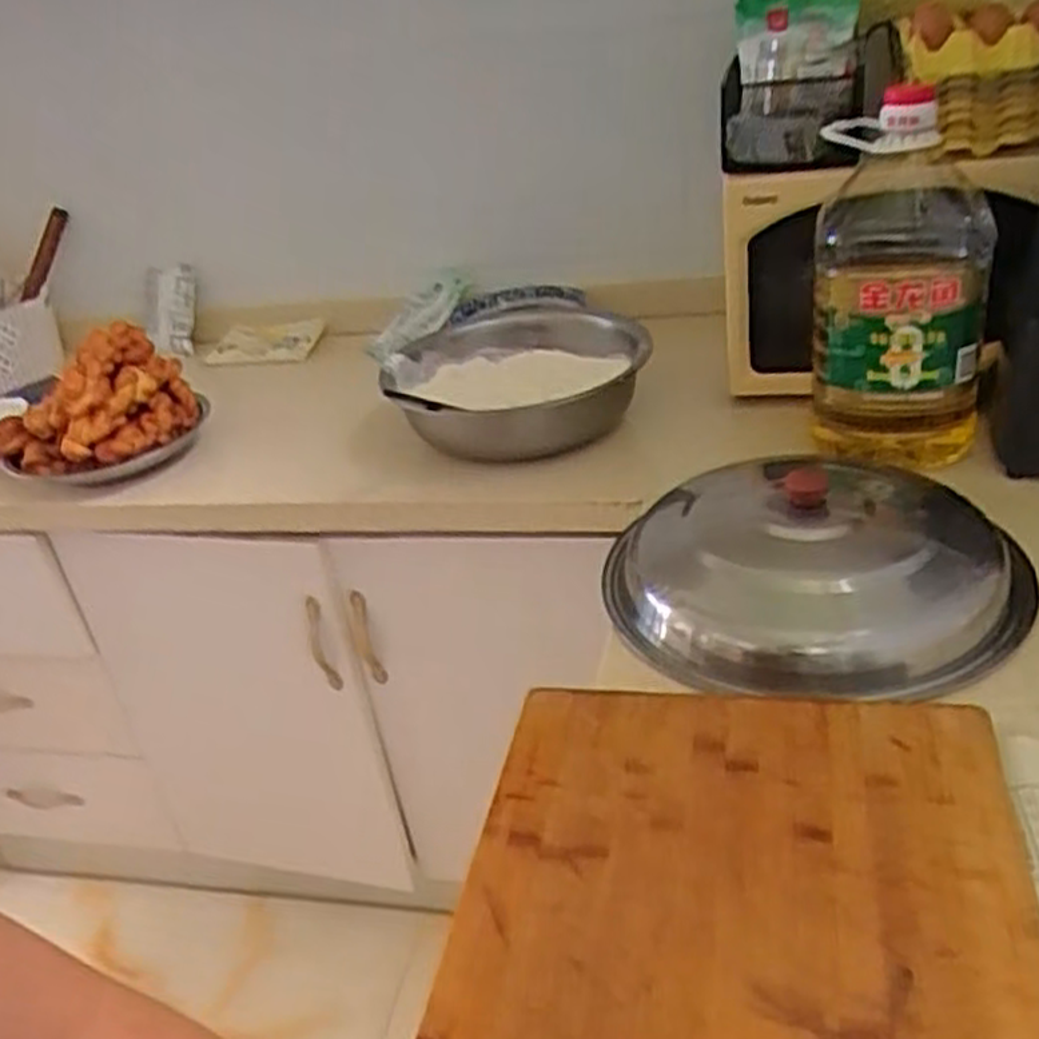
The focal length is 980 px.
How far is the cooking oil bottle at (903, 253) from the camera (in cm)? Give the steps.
Edge pixels: (918, 83), (888, 462)
Real size ≈ 33.2 cm
Apparent size = √((918 - 888)² + (462 - 83)²) = 380 px
Depth = focal length · real size / apparent size = 980 · 33.2 / 380 = 85.6 cm
